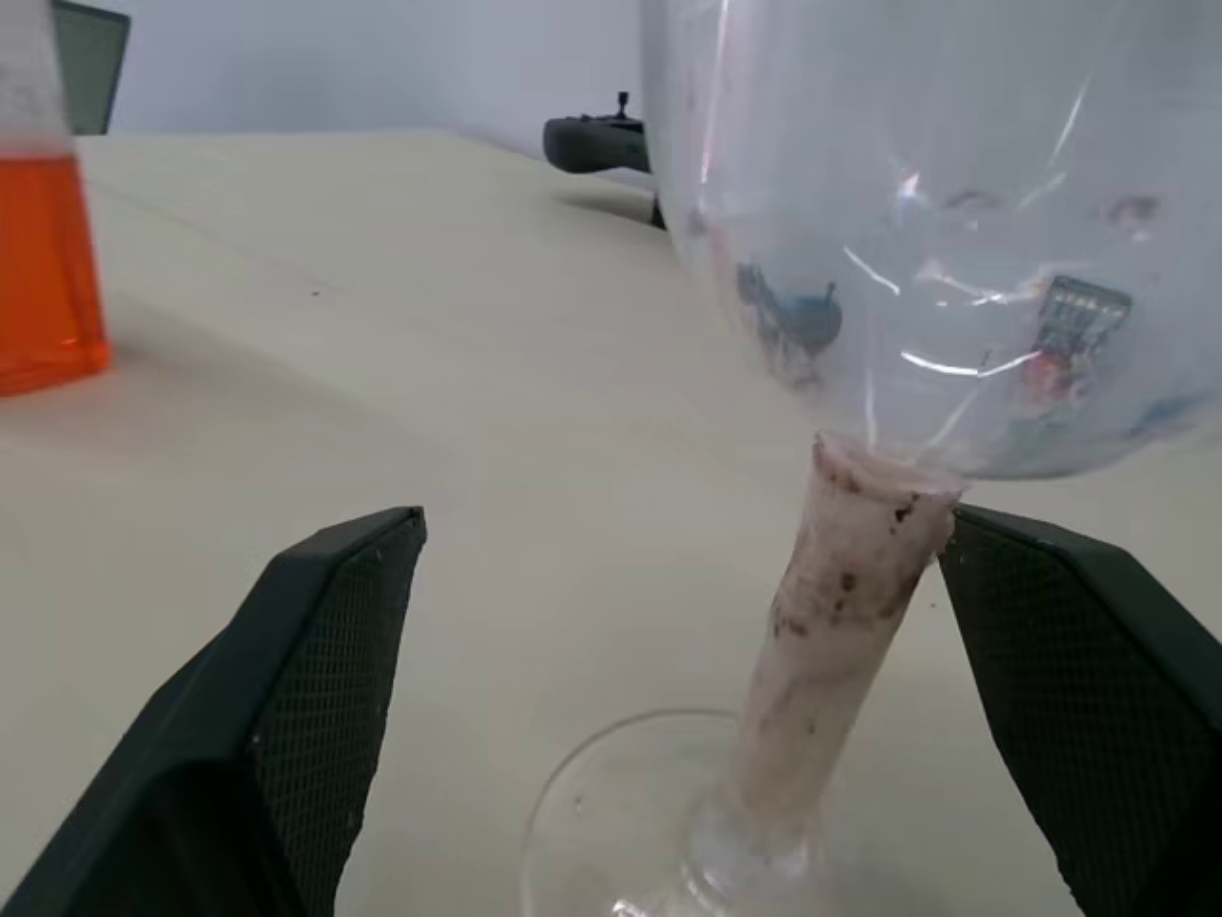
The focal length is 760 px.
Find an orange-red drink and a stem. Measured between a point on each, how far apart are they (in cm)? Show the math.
Orange-red drink: pixel (52, 339), depth ≈ 21.5 cm
Stem: pixel (875, 516), depth ≈ 7.8 cm
Gap across the image ≈ 19.1 cm
Depth gap = 21.5 - 7.8 = 13.7 cm
Straight-line distance = sqrt(gap across the image^2 + depth gap^2) = sqrt(19.1^2 + 13.7^2) = 23.5 cm
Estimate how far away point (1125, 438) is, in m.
0.063
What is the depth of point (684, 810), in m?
0.121
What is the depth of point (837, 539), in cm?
8.0
